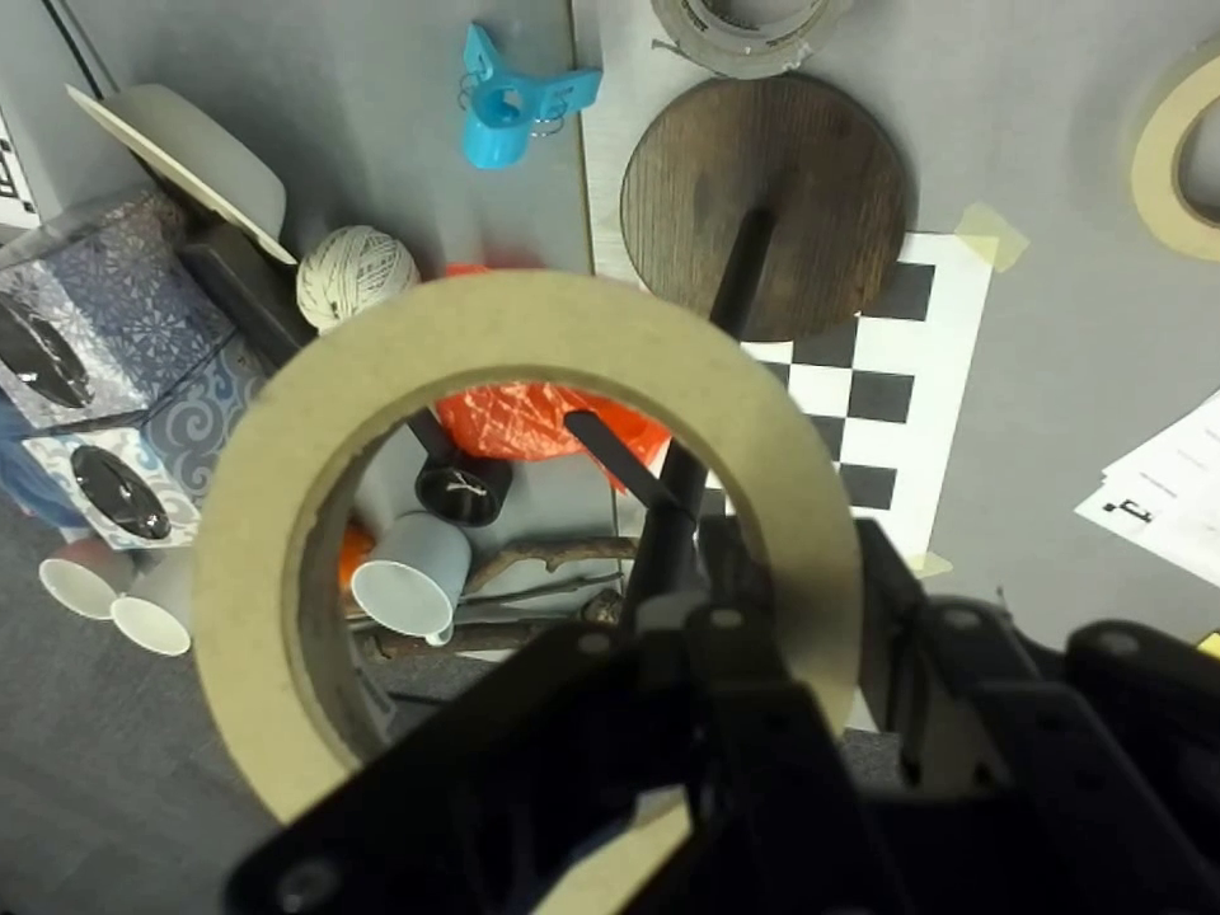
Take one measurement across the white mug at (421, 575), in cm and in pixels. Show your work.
True size ≈ 8.3 cm
Edges: (368, 557), (461, 590)
Apparent size = √((461 - 368)² + (590 - 557)²) = 99 px
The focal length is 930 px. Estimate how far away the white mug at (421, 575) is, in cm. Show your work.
Depth = focal length × true size / apparent size = 930 × 8.3 / 99 = 78.0 cm
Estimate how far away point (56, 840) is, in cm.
369.1
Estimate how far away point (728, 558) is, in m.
0.149
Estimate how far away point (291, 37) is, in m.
0.579
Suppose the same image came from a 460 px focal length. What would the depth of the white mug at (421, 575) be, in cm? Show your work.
Depth = focal length × true size / apparent size = 460 × 8.3 / 99 = 38.6 cm
